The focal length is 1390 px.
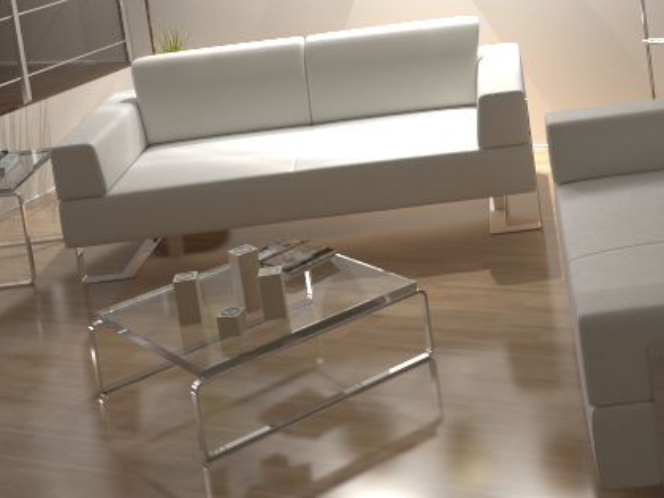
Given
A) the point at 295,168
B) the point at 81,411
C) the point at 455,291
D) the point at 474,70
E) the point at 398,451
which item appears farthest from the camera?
the point at 474,70

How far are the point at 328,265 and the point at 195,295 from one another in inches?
19.9

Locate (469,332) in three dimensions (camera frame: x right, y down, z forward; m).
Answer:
(0.44, 0.26, 4.57)

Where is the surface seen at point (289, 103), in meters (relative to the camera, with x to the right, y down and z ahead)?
(-0.18, -0.58, 5.78)

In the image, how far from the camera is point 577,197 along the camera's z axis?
173 inches

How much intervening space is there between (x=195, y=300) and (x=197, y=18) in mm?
3155

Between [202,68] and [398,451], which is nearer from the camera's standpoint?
[398,451]

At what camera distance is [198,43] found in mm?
7202

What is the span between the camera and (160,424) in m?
4.34

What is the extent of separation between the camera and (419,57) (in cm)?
568

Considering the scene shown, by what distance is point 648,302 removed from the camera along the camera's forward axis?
3061mm

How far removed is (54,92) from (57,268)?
4.66 feet

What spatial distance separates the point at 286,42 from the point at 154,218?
961 mm

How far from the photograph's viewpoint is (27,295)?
18.4 feet

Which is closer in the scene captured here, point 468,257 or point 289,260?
point 289,260

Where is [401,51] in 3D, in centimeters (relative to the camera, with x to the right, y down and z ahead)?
(28, -79, 569)

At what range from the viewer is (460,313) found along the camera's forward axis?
15.5 feet

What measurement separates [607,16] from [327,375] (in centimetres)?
238

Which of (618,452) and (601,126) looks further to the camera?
(601,126)

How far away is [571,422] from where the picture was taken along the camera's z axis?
153 inches

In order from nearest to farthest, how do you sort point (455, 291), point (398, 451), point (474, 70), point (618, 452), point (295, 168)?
point (618, 452)
point (398, 451)
point (455, 291)
point (295, 168)
point (474, 70)

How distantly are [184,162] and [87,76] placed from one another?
1923 mm

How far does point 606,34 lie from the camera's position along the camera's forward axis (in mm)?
6021
